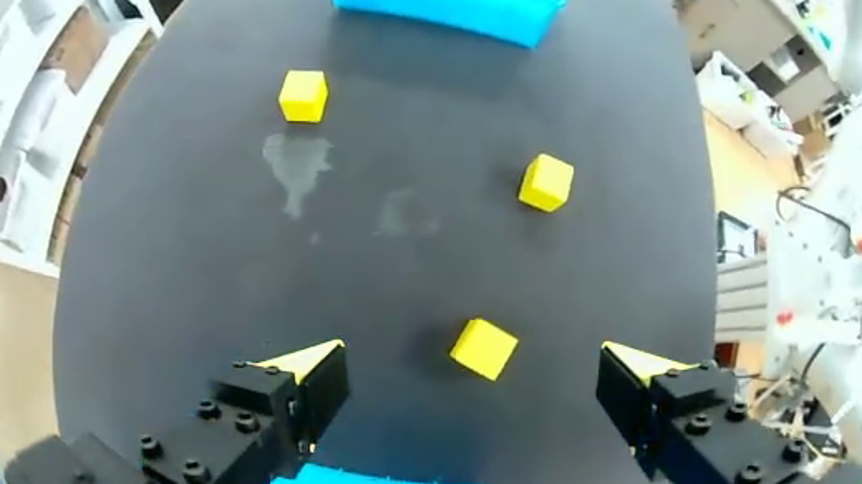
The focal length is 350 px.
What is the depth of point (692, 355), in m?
0.282
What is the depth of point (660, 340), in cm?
27.7
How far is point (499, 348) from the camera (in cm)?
21.5
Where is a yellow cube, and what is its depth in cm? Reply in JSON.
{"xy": [484, 347], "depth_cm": 21.3}
